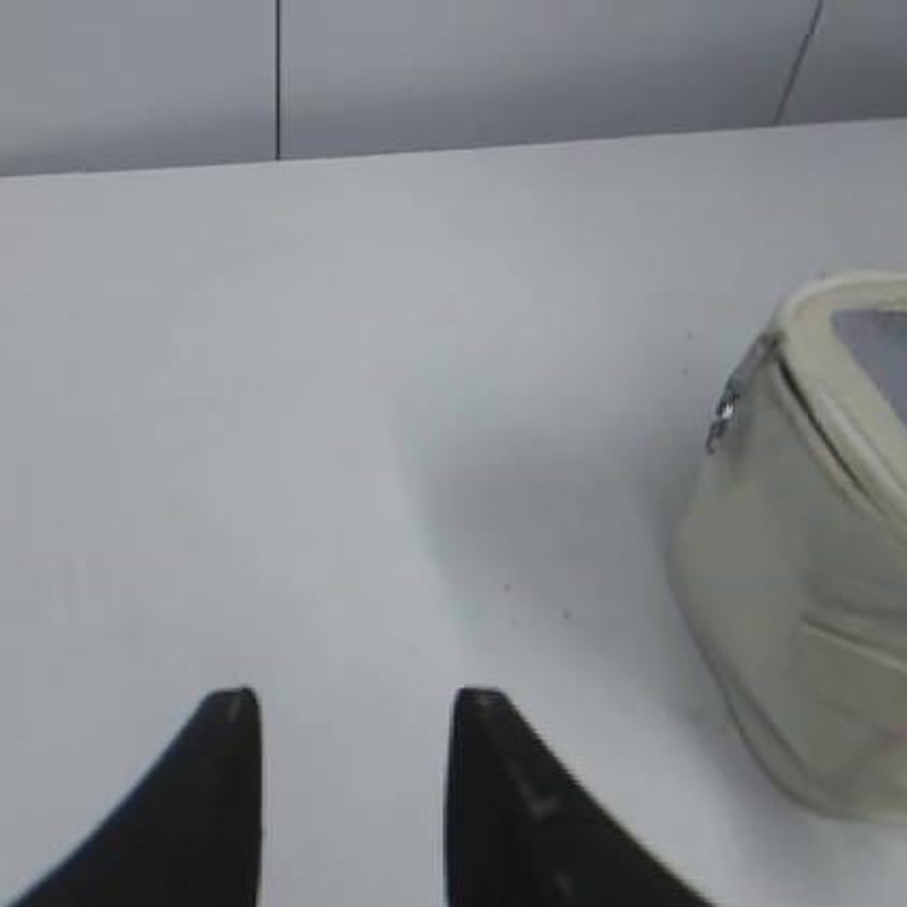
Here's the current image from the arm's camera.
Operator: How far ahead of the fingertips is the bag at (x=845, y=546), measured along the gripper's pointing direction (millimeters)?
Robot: 208 mm
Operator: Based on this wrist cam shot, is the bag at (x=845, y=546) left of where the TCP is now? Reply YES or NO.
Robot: NO
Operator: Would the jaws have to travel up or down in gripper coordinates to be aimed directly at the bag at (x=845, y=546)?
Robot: down
